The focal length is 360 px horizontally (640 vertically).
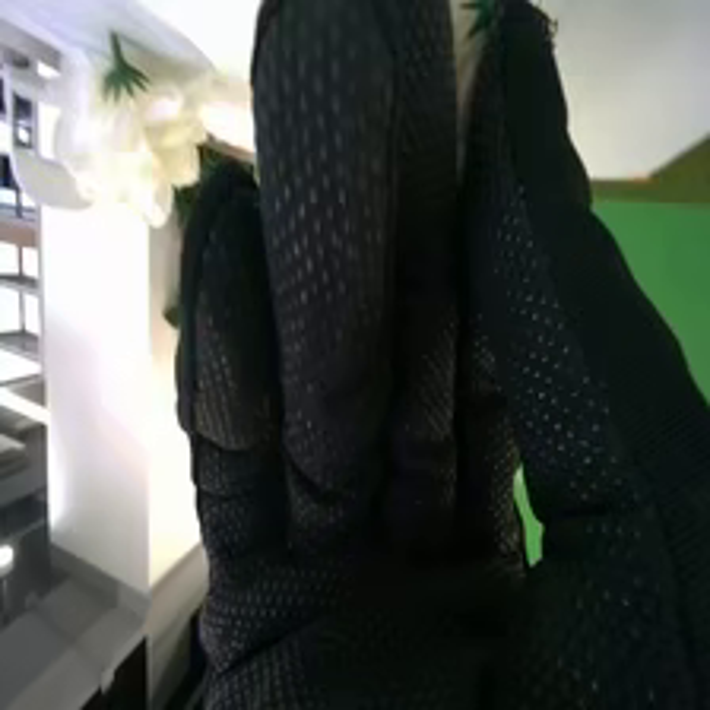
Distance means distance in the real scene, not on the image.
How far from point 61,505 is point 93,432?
0.541 meters

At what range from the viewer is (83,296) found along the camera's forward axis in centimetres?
277.5

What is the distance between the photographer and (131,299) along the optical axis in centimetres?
268.0

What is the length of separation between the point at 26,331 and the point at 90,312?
1499 millimetres

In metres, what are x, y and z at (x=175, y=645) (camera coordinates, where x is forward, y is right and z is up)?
(3.175, -1.632, -1.469)

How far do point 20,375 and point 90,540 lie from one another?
4.977 ft

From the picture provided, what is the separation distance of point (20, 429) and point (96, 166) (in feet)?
16.187

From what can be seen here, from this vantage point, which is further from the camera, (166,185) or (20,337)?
(20,337)

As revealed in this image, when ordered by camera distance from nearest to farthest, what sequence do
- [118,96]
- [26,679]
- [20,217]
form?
[118,96], [26,679], [20,217]

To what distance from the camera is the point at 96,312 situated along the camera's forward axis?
2756 millimetres

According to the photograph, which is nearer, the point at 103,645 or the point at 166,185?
the point at 166,185

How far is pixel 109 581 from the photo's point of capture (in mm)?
2926

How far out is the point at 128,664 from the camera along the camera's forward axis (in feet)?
8.975

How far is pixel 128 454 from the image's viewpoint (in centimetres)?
279.2

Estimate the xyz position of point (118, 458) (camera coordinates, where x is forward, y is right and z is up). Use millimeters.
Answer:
(2815, -1899, -469)

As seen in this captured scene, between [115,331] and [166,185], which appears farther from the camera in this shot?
[115,331]

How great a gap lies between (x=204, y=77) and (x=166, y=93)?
19 millimetres

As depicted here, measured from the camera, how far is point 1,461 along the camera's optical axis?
11.541ft

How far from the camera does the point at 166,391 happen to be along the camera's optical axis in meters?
2.874

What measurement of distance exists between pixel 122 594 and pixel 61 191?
181.9cm

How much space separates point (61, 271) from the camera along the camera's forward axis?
2.816m

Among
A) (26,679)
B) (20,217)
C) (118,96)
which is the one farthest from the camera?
(20,217)

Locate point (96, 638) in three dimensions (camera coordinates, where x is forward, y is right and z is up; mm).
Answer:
(2711, -2001, -1229)
